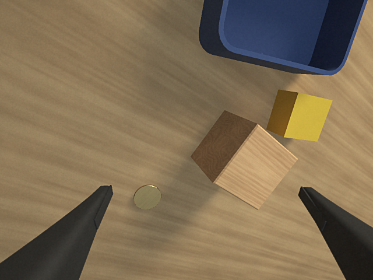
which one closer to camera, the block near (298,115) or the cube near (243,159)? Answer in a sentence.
Comparing the block near (298,115) with the cube near (243,159), the nearer to the camera is the cube.
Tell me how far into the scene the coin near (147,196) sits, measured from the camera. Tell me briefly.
The depth at the coin near (147,196) is 0.175 meters.
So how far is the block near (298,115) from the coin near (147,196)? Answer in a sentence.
In the real scene, the block near (298,115) and the coin near (147,196) are separated by 0.133 meters, point to point.
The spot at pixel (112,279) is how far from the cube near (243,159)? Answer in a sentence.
Measured point to point, the cube near (243,159) and the spot at pixel (112,279) are 0.157 meters apart.
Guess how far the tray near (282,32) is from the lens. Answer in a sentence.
In this image, the depth of the tray near (282,32) is roughly 0.165 meters.
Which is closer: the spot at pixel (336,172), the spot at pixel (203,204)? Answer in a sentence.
Comparing the spot at pixel (336,172) with the spot at pixel (203,204), the nearer to the camera is the spot at pixel (203,204).
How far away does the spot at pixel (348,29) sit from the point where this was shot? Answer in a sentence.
Judging by eye, the spot at pixel (348,29) is 0.153 meters from the camera.
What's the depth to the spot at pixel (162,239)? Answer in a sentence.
The estimated depth of the spot at pixel (162,239) from the camera is 0.195 meters.
